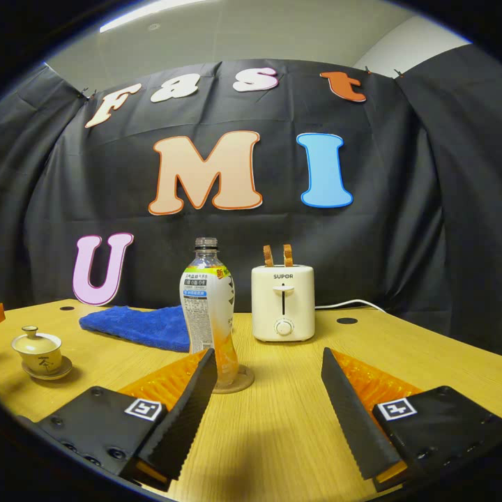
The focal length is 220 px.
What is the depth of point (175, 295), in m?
0.682
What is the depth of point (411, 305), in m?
0.639
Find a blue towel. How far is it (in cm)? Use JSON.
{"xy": [153, 328], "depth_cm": 39.5}
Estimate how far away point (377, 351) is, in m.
0.335
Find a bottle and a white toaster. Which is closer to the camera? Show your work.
Bottle: at (206, 281), depth ≈ 21.9 cm
White toaster: at (283, 290), depth ≈ 39.4 cm
Compare the depths: 21.9 < 39.4
Closer to the camera: bottle
